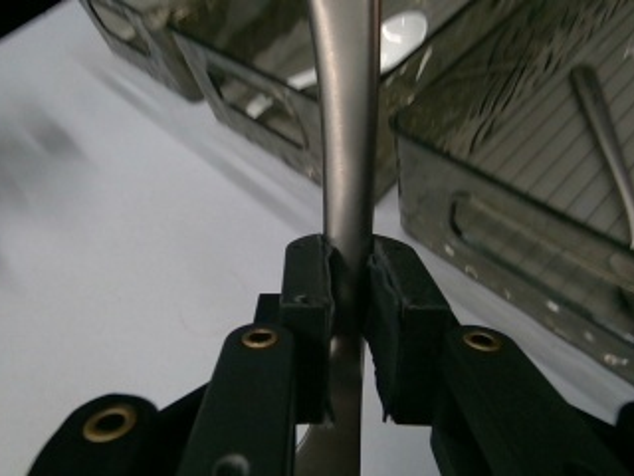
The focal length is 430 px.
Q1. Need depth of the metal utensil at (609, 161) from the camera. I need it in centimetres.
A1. 23 cm from the camera.

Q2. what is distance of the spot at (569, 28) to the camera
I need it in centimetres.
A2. 26 cm or so.

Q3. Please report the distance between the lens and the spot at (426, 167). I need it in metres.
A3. About 0.17 m.

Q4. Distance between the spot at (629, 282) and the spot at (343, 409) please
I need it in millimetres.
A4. That's roughly 103 mm.

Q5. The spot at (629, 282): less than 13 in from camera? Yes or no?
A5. Yes.

